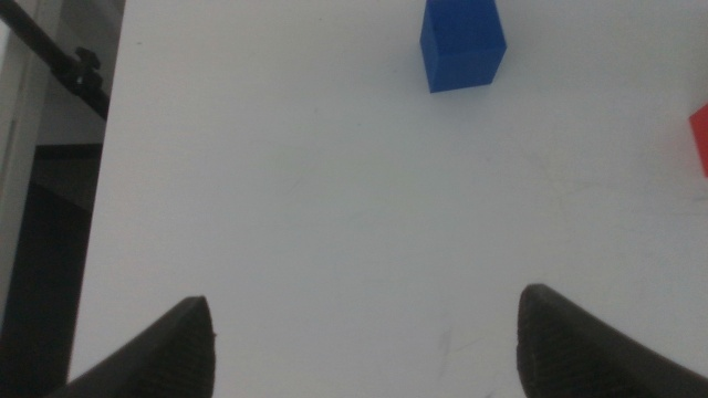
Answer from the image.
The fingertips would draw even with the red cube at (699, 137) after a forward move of 268 millimeters.
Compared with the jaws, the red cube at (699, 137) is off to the right.
